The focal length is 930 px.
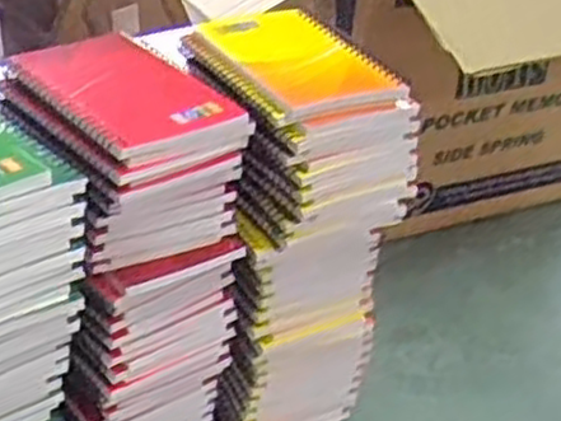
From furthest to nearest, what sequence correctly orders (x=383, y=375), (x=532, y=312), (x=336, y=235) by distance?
1. (x=532, y=312)
2. (x=383, y=375)
3. (x=336, y=235)

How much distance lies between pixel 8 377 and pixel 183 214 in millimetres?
129

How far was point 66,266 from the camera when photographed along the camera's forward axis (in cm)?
46.1

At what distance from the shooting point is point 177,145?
493 mm

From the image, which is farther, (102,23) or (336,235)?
(102,23)

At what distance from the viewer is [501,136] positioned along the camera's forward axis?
3.076ft

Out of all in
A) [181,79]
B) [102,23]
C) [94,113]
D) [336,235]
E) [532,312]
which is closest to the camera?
[94,113]

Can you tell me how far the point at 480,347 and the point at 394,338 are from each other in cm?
7.5

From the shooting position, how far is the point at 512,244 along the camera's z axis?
961mm

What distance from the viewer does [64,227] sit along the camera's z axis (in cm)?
45.2

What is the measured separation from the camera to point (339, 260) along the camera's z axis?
0.62 metres

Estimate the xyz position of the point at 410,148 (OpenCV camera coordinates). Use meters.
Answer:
(0.079, -0.038, 0.572)

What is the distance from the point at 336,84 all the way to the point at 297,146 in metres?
0.05

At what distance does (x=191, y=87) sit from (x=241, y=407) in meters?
0.24

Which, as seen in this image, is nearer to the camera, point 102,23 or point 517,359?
point 517,359

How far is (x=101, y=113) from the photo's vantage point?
0.49 m

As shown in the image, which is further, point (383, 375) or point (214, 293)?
point (383, 375)

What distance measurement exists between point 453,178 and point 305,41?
0.39 m

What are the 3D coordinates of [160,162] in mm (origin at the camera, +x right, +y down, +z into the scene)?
(-63, -26, 490)

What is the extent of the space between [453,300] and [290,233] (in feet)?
1.08

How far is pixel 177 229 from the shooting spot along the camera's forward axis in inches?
20.83

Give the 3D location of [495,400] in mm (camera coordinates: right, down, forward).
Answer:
(170, 150, 755)

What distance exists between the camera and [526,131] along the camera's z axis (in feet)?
3.12
